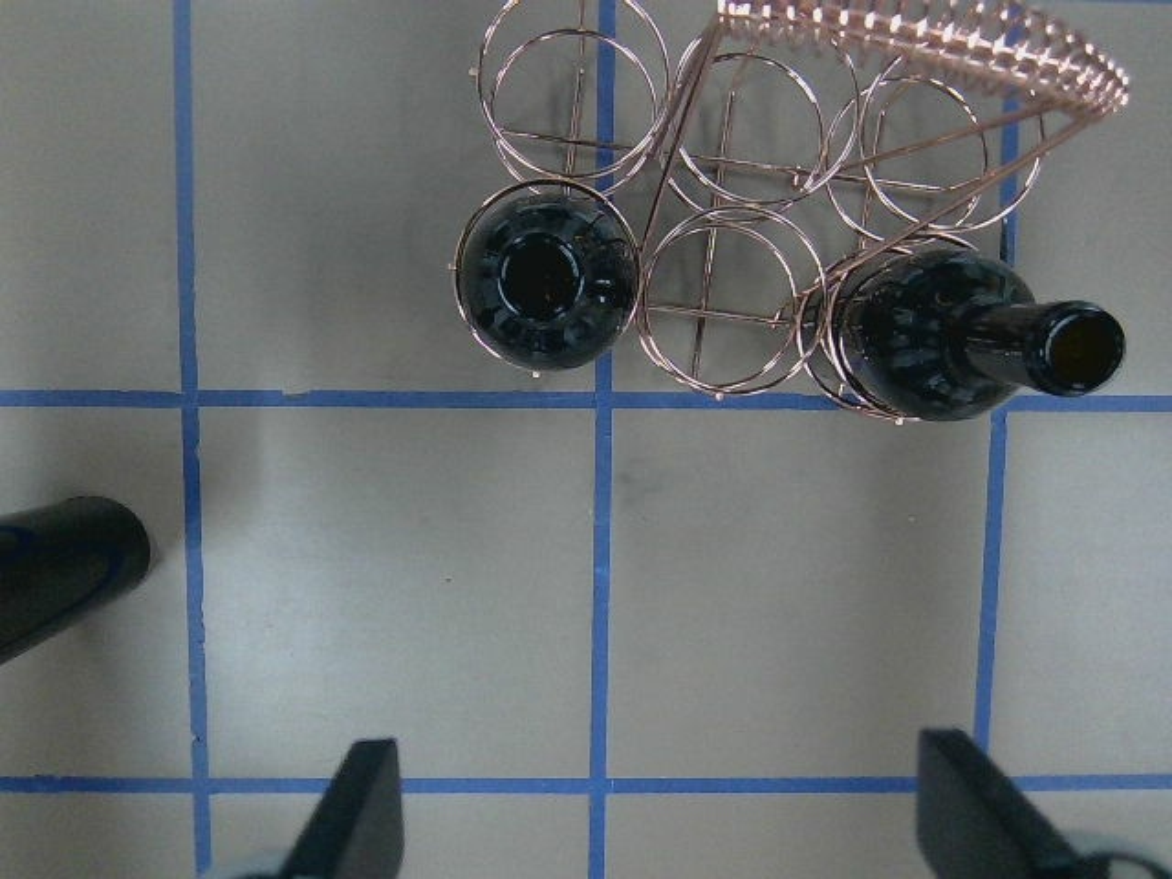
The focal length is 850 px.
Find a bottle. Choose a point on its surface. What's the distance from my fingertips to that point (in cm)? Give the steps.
Where the fingertips would meet: pixel (654, 752), depth ≈ 16.0 cm
Bottle: pixel (938, 330), depth ≈ 32.7 cm
Ahead = object depth − fingertip depth = 32.7 − 16.0 = 16.7 cm
Right of the fingertips ≈ 12.1 cm
Down from the fingertips ≈ -10.0 cm
Distance = √(ahead² + right² + down²) = √(16.7² + 12.1² + (-10.0)²) = 22.9 cm
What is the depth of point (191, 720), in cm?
51.6
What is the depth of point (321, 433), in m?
0.501
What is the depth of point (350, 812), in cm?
11.9
